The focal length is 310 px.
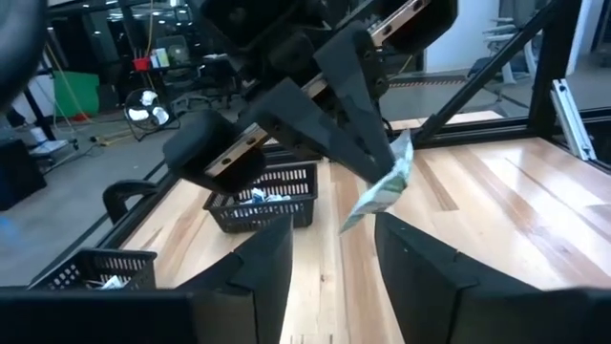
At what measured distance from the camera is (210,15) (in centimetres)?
15.6

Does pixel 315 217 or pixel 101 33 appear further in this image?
pixel 101 33

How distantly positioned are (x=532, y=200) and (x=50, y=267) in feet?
7.902

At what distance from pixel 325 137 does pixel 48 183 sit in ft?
12.757

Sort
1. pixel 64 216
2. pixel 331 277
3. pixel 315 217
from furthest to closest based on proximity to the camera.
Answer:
1. pixel 64 216
2. pixel 315 217
3. pixel 331 277

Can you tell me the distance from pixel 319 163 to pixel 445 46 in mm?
3641

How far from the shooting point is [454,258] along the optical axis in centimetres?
7.1

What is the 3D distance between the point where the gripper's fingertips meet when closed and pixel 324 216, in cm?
34.5

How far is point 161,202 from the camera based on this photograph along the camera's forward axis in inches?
22.09

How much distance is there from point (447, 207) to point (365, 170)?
336mm

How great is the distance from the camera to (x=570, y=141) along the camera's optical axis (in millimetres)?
516

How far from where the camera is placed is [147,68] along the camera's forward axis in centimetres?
405.1

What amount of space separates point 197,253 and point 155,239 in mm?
90

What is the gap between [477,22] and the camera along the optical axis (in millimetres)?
3329

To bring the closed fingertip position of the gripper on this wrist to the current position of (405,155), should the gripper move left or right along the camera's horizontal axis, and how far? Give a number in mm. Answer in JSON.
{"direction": "right", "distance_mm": 34}

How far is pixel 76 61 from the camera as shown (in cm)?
400.7

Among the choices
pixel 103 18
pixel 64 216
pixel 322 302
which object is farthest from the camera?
pixel 103 18

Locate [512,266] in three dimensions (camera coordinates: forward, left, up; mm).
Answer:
(323, -216, -96)

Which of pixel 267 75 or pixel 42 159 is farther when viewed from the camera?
pixel 42 159

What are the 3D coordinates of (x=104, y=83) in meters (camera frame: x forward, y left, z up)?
(4.312, 2.858, 1.284)

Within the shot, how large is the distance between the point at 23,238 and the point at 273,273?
296.0 cm

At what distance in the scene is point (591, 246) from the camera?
332 millimetres

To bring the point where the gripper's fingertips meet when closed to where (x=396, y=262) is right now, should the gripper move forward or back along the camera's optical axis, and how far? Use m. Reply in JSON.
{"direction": "back", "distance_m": 0.024}

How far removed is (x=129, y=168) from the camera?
3105 millimetres

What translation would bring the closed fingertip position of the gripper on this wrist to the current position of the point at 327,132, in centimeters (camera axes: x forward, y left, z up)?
(3.5, 0.1, 3.9)

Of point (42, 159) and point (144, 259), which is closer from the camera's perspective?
point (144, 259)

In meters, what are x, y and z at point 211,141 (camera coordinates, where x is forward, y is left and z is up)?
(0.181, 0.056, 0.019)
